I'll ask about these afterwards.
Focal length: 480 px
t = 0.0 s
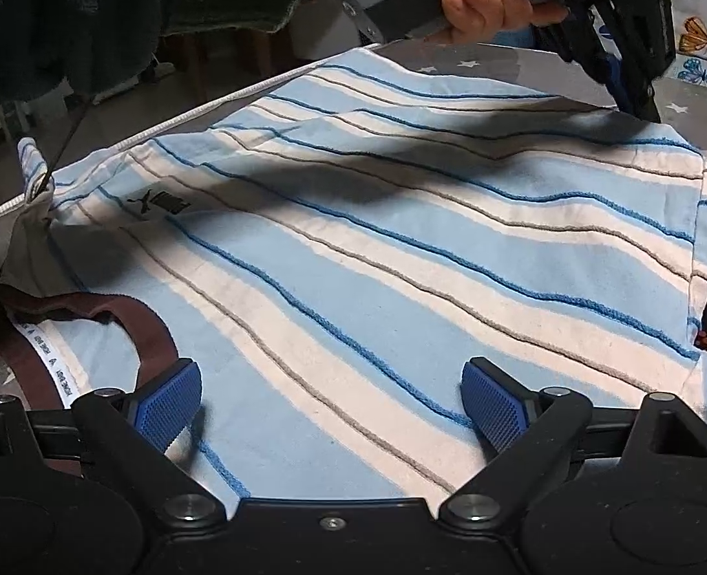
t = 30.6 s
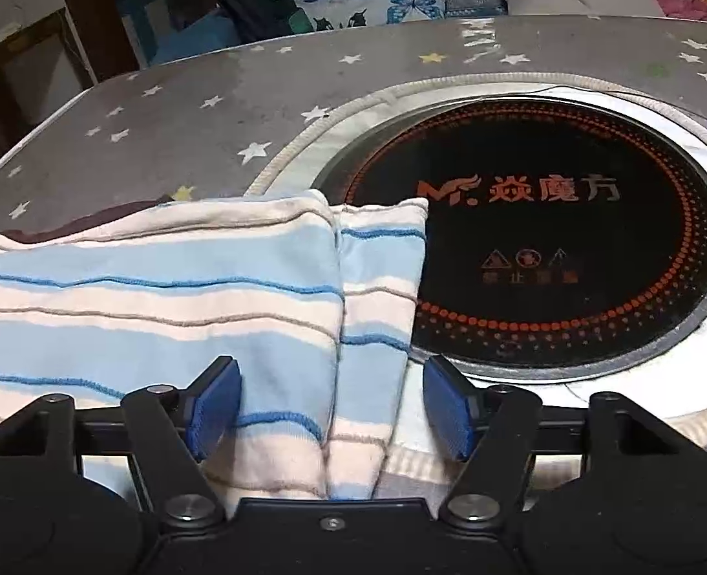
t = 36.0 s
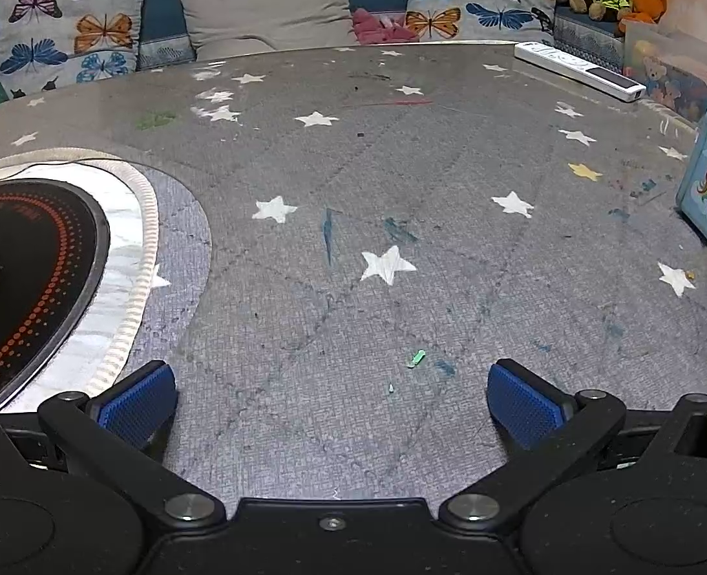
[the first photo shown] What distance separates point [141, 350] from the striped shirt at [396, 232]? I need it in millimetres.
132
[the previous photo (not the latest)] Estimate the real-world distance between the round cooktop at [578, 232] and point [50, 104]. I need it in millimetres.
3064
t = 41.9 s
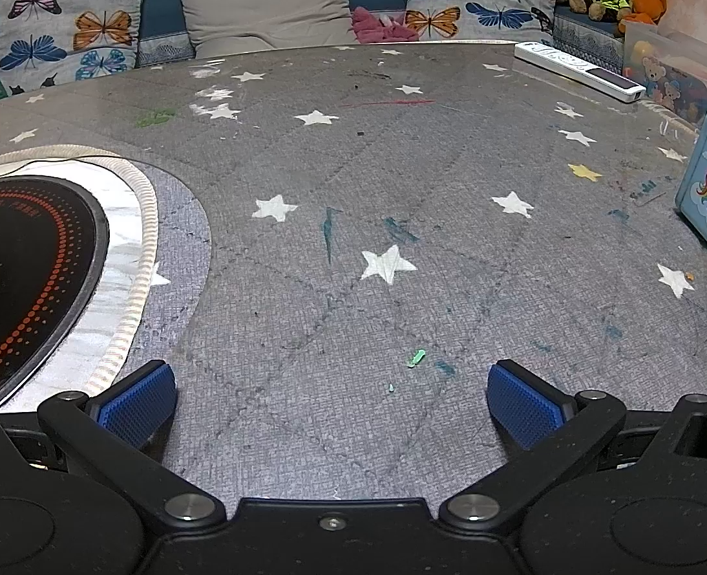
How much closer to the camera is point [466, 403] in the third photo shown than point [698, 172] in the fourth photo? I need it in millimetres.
69
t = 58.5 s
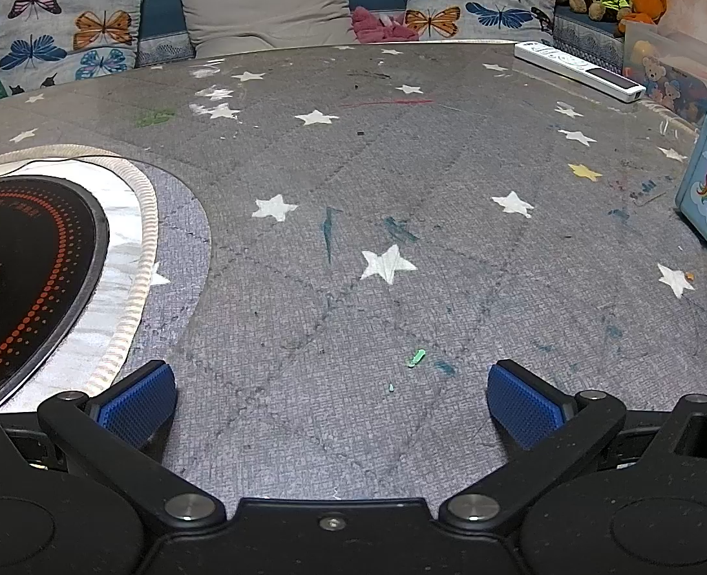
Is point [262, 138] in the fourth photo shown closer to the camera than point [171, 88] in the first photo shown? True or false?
True
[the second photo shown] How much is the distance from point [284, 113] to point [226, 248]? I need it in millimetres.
178
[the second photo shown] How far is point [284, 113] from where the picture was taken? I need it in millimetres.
356
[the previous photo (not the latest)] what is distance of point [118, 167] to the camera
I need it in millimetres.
277
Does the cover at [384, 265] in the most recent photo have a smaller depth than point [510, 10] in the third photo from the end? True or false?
True
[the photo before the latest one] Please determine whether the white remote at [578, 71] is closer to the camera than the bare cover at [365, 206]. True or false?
False
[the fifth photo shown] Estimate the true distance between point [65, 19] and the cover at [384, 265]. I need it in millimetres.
1700
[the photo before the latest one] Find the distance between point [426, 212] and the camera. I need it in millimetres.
239
